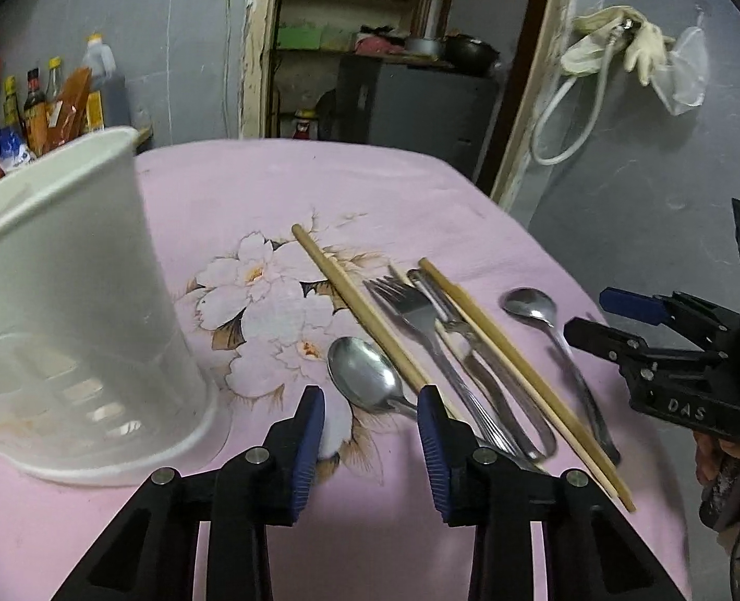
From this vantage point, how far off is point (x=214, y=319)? 0.175 m
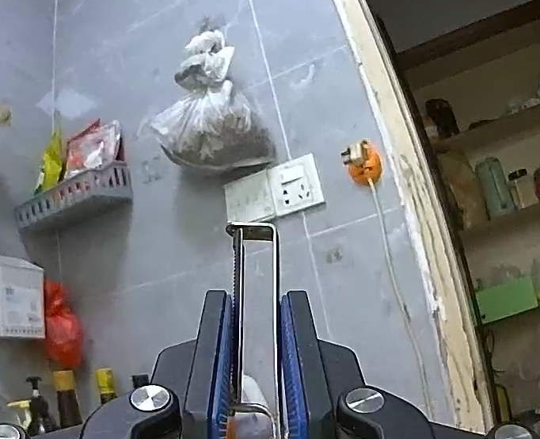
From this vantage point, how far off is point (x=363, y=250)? 0.735 m
